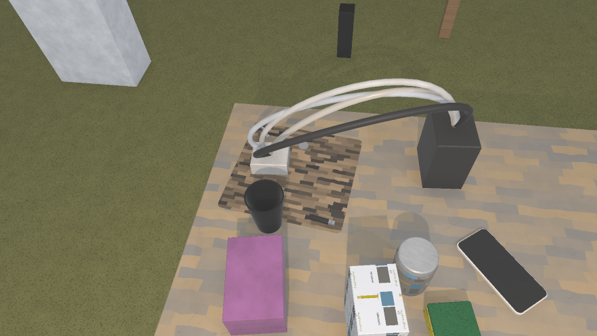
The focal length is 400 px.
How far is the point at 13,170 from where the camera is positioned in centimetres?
177.5

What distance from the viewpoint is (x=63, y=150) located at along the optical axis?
1835 mm

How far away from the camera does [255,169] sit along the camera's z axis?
2.773 feet

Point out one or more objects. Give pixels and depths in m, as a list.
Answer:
- phone (502, 271): 0.700 m
- box (374, 302): 0.525 m
- cup (265, 201): 0.774 m

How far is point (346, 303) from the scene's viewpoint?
628mm

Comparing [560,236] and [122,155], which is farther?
[122,155]

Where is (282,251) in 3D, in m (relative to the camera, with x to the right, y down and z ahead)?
(-0.027, 0.138, 0.664)

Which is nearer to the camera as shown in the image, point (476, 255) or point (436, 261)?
point (436, 261)

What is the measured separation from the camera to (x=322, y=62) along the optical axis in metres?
2.139

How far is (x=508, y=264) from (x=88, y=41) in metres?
1.947

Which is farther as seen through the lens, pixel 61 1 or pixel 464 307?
pixel 61 1

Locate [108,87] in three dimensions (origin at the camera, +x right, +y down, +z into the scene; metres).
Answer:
(-0.990, -0.421, 2.089)

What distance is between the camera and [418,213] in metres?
0.787

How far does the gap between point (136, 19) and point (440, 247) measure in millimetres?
2380

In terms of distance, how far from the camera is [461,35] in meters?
2.230

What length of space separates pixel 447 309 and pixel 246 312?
12.45 inches

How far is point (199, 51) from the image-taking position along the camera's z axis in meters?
2.239

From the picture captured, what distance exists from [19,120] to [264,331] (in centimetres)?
192.1
